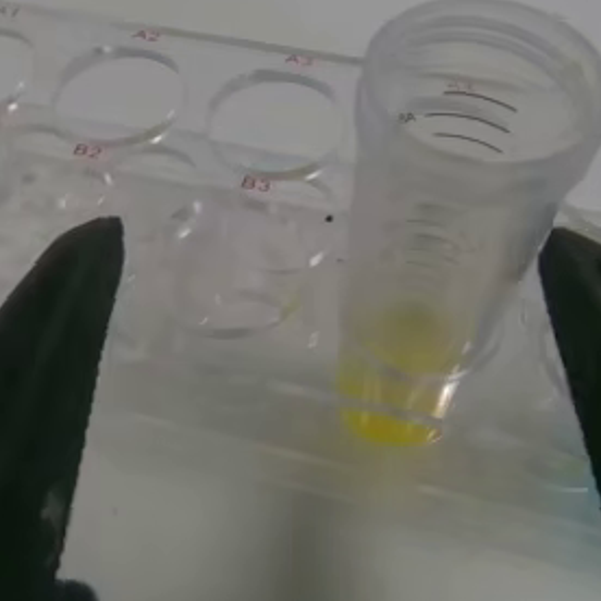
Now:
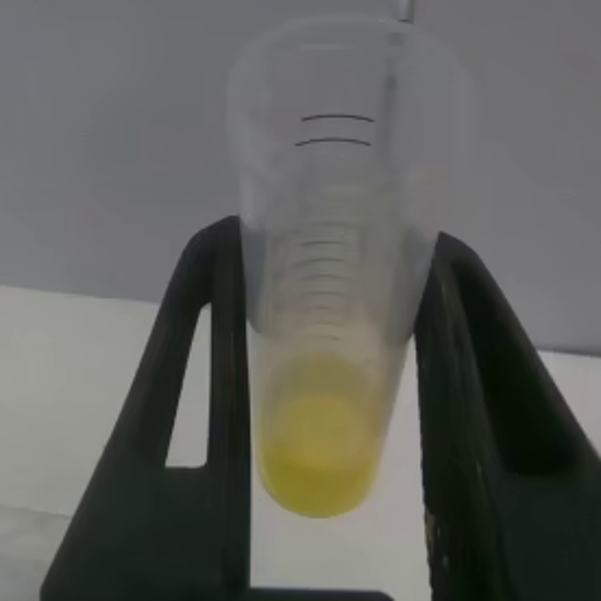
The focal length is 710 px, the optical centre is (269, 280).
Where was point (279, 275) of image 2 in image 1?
moved
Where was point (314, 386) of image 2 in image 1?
moved
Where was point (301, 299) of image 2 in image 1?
moved
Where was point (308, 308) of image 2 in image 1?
moved
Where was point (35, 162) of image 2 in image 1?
out of view
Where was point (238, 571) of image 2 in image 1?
on the gripper
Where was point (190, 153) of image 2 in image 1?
out of view
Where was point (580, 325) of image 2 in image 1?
out of view
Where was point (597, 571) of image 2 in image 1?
on the gripper
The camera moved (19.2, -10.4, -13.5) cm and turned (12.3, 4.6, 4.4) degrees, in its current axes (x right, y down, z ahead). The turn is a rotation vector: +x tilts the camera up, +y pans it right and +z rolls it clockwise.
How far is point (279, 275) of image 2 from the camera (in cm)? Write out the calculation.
In image 1: it moved, so can't triangulate
Depth by eye ≈ 11.1 cm
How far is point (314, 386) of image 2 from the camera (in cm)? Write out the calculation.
In image 1: it moved, so can't triangulate
Depth by eye ≈ 12.1 cm
